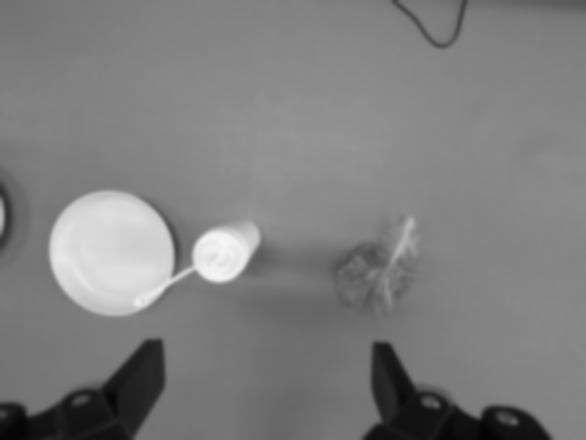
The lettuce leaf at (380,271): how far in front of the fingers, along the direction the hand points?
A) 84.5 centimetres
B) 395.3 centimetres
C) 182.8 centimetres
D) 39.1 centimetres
D
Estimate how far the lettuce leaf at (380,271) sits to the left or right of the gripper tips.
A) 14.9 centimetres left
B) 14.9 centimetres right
B
